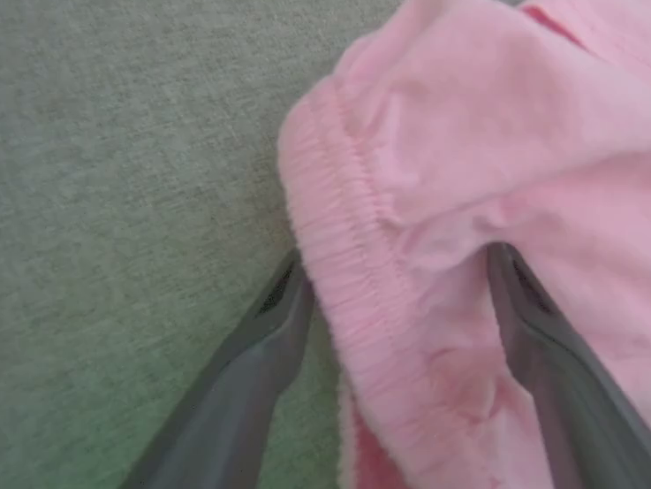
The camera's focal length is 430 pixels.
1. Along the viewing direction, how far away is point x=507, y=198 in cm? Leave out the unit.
10.7
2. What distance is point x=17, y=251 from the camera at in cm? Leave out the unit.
9.9
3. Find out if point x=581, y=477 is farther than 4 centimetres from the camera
Yep.
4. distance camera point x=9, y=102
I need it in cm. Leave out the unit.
10.5
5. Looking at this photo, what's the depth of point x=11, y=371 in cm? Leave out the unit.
9.5
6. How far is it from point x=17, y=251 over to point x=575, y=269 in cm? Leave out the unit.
13.4
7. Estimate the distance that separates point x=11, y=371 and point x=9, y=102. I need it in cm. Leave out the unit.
6.0
